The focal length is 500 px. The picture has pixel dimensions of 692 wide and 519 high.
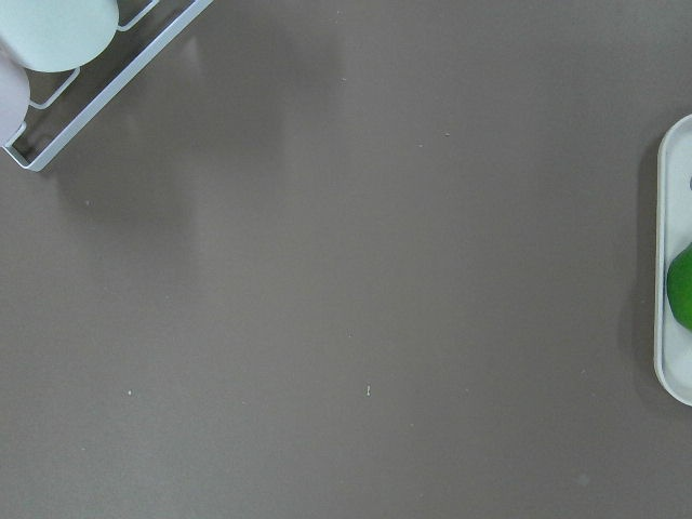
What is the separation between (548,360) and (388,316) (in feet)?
0.415

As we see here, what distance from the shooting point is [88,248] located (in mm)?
391

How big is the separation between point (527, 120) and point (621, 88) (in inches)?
2.99

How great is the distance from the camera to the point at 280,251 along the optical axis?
38.8 centimetres

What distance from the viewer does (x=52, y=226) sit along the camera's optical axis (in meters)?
0.392

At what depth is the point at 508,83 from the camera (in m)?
0.385

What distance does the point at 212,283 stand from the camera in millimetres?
389

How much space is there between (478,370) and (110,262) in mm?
296

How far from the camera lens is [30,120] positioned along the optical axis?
39.2 cm

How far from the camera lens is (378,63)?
38.7 centimetres

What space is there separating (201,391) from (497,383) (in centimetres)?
22.8

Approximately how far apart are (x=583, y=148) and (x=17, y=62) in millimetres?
388

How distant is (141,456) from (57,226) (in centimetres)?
19.1

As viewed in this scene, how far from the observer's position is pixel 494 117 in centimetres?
38.5

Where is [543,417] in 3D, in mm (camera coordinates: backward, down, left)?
(-384, 119, -150)

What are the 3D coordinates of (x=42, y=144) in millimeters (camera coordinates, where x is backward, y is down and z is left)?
(-392, -92, 238)

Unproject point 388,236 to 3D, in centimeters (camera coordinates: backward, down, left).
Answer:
(-38.6, -2.0, -3.2)

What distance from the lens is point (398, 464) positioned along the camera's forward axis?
15.21 inches
